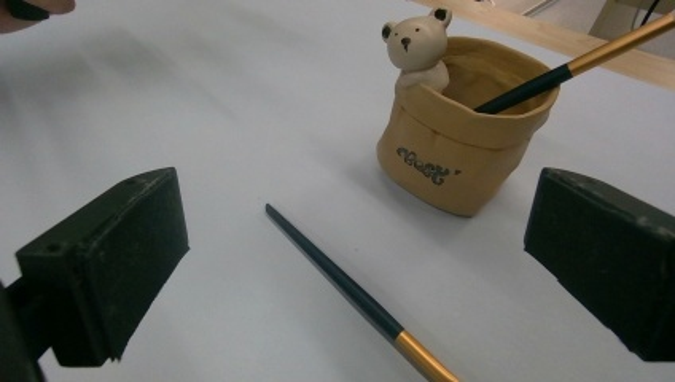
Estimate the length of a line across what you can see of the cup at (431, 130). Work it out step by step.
True size ≈ 9.4 cm
Endpoints: (400, 184), (483, 40)
Size in the image = √((483 - 400)² + (184 - 40)²) = 166 px
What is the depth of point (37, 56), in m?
0.36
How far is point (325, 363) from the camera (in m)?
0.16
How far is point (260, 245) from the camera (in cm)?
20.4
